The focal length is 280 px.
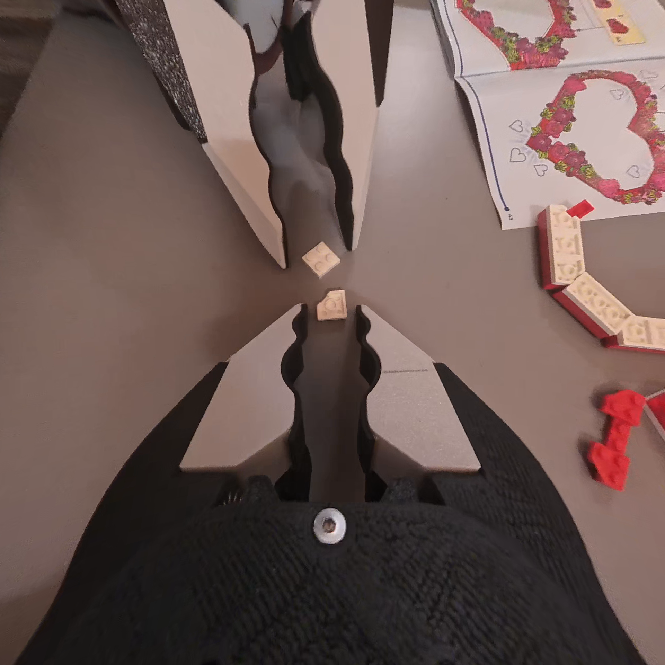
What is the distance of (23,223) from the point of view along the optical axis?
0.553ft

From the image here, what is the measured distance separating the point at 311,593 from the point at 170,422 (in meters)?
0.053

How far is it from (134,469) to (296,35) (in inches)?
6.47

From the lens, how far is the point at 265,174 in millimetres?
122

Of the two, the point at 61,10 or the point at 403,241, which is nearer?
the point at 403,241

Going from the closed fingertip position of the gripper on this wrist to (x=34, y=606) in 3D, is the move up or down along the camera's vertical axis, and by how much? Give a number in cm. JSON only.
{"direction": "down", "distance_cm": 13.3}

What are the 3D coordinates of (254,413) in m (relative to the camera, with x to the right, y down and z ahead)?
(-0.022, 0.022, 0.077)

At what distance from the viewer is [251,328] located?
154 millimetres

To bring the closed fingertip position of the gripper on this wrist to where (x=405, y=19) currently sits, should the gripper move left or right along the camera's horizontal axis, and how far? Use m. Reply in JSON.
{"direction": "right", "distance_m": 0.056}

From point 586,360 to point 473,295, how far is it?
0.220ft

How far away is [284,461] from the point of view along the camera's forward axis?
72 millimetres

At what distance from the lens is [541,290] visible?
0.524 feet

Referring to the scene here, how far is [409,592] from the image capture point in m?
0.043

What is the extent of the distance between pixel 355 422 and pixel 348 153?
13.0cm

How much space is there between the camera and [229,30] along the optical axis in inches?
3.83

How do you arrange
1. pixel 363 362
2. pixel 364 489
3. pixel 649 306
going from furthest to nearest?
pixel 649 306 → pixel 364 489 → pixel 363 362

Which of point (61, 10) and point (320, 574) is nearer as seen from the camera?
point (320, 574)

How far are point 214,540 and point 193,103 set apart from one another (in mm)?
136

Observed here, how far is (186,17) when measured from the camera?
0.303 feet

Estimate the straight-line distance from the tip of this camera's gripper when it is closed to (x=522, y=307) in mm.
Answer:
107

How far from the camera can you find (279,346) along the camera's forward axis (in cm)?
10.2

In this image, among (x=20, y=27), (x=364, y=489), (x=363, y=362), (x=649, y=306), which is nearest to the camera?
(x=363, y=362)

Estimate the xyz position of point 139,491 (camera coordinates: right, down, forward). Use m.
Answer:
(-0.041, 0.034, 0.059)

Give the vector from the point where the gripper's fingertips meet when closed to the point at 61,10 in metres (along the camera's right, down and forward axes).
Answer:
(-0.208, -0.234, 0.061)

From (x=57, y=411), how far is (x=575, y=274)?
0.922 feet

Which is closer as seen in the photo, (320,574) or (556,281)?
(320,574)

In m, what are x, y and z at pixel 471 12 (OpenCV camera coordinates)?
(0.106, -0.244, 0.213)
